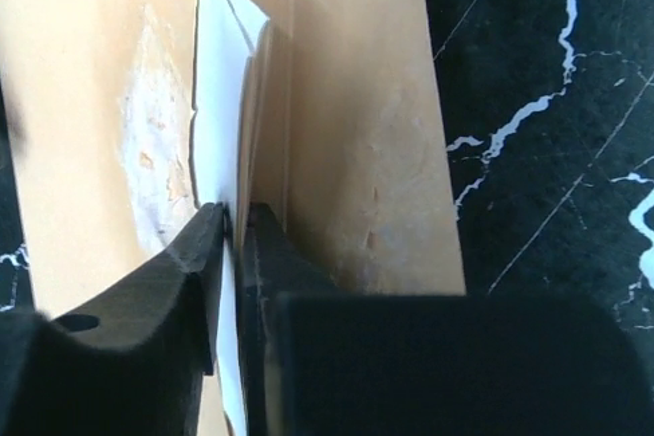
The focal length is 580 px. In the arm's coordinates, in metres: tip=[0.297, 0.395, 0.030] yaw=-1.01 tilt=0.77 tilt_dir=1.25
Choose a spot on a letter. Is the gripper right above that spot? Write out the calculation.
Letter: pixel (228, 101)
Going straight down, the gripper lands at: (248, 203)
Gap right in the image ≈ 0.003 m
Gap up in the image ≈ 0.030 m
Image right, in the arm's axes = (cos(yaw), sin(yaw)) = (cos(-1.01), sin(-1.01)) = (0.532, -0.847)
Image up, in the arm's axes = (-sin(yaw), cos(yaw)) = (0.847, 0.532)
Move = gap right × image right + gap up × image up = 0.003 × (0.532, -0.847) + 0.030 × (0.847, 0.532) = (0.027, 0.013) m
New position = tip + move = (0.297, 0.395) + (0.027, 0.013) = (0.324, 0.408) m
Length of the move = √(0.027² + 0.013²) = 0.030 m
Lined up (within 0.02 m)? 0.030 ≥ 0.02, so no
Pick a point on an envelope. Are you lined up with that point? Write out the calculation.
Envelope: pixel (81, 20)
Going straight down, the gripper lands at: (248, 203)
Gap right in the image ≈ -0.053 m
Gap up in the image ≈ 0.047 m
Image right, in the arm's axes = (cos(yaw), sin(yaw)) = (cos(-1.01), sin(-1.01)) = (0.532, -0.847)
Image up, in the arm's axes = (-sin(yaw), cos(yaw)) = (0.847, 0.532)
Move = gap right × image right + gap up × image up = -0.053 × (0.532, -0.847) + 0.047 × (0.847, 0.532) = (0.012, 0.070) m
New position = tip + move = (0.297, 0.395) + (0.012, 0.070) = (0.309, 0.465) m
Length of the move = √(0.012² + 0.070²) = 0.071 m
Lined up (within 0.02 m)? 0.071 ≥ 0.02, so no
